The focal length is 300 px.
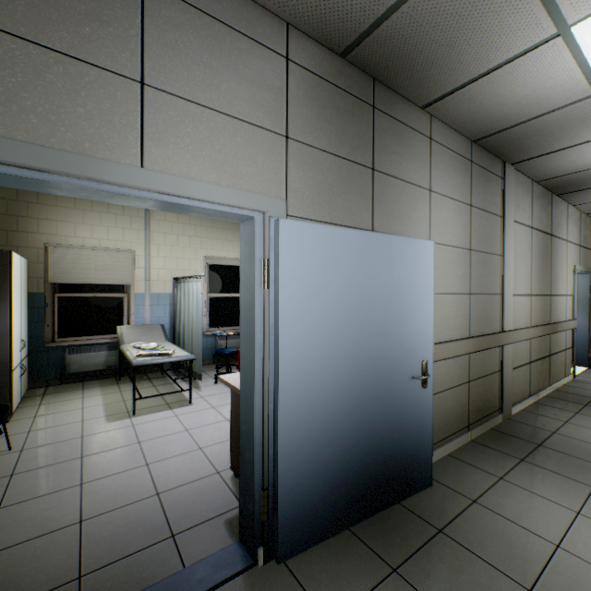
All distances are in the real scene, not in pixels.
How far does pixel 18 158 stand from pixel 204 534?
2329 mm

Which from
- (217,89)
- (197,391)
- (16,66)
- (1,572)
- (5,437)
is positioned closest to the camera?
(16,66)

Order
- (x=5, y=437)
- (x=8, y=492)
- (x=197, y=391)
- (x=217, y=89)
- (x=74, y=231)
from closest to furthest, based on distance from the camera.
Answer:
(x=217, y=89) → (x=8, y=492) → (x=5, y=437) → (x=197, y=391) → (x=74, y=231)

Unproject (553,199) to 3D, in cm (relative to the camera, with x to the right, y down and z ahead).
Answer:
(434, -162, 497)

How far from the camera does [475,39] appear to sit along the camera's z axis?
1940 mm

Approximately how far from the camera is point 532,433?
3436 millimetres

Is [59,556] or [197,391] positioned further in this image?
[197,391]

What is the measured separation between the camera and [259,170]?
5.73 ft

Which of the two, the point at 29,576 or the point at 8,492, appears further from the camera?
the point at 8,492

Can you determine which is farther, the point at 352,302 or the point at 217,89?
the point at 352,302

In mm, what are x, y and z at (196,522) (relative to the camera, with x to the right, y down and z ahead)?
(-699, 1597, 2082)

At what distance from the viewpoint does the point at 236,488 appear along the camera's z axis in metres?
2.45

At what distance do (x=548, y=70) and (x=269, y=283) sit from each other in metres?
2.65

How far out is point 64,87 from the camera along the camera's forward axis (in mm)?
1219

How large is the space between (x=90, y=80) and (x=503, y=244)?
4321 millimetres

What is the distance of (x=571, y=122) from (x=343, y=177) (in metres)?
2.57

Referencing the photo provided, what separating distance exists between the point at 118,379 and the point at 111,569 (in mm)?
4313

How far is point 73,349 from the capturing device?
5.22 metres

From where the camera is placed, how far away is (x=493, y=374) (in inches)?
144

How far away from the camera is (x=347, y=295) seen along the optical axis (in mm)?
1974

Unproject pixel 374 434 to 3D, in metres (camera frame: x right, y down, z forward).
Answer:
(0.56, 0.99, 2.11)

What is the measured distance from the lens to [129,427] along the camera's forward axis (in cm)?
355

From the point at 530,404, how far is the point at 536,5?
4.70 m
